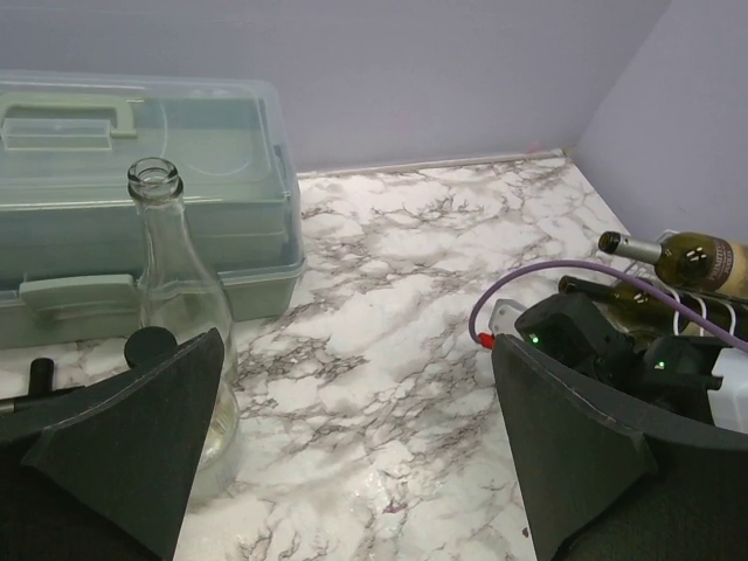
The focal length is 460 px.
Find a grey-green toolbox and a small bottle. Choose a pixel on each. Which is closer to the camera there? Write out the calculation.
Grey-green toolbox: pixel (74, 131), depth ~ 40.1 cm
Small bottle: pixel (692, 262), depth ~ 55.8 cm
Comparison: 40.1 < 55.8
Closer to the camera: grey-green toolbox
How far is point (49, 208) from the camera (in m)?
0.362
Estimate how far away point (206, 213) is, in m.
0.411
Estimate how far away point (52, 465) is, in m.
0.071
